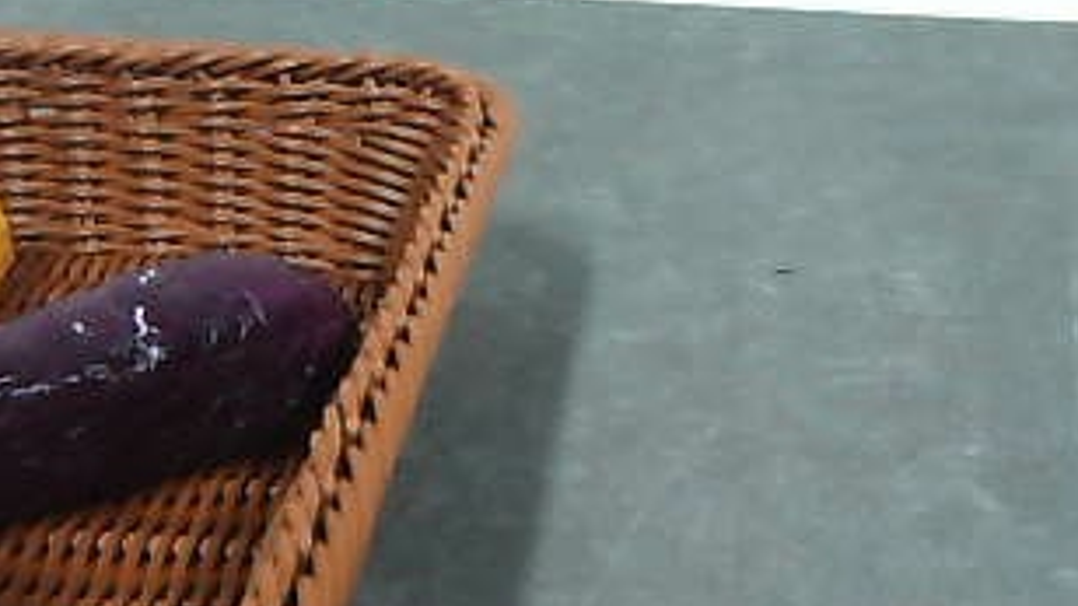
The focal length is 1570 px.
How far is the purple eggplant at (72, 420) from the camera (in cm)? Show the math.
Real span ~ 4.1 cm
Endpoints: (41, 308), (95, 500)
Span in pixels = sqrt((95 - 41)**2 + (500 - 308)**2) = 199 px
Distance = focal length * real span / span in pixels = 1570 * 4.1 / 199 = 32.3 cm
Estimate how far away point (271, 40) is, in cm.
63.1
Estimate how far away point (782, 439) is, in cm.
40.8
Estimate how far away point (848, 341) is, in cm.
45.5
